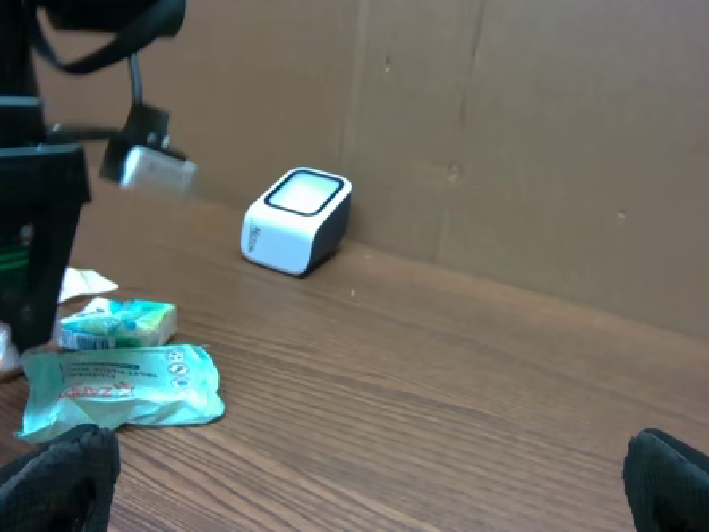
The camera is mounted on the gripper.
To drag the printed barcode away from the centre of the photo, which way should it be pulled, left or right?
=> Left.
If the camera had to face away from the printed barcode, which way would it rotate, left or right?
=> Right.
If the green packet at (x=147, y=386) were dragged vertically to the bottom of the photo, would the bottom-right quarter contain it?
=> No.
